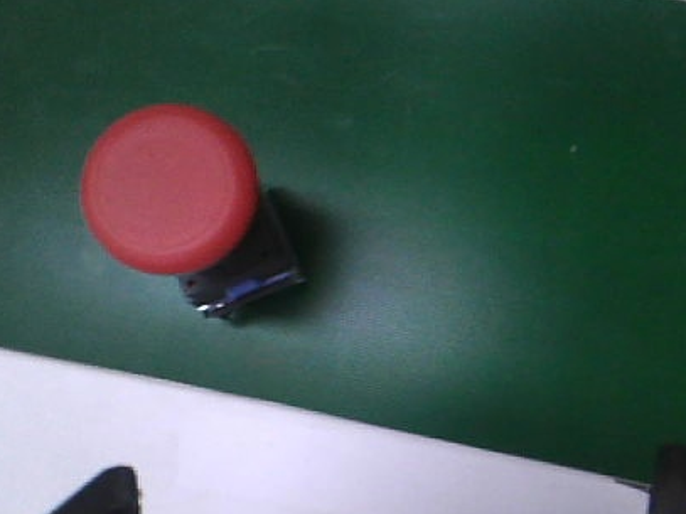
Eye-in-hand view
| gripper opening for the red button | 0.039 m. |
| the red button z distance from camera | 0.181 m. |
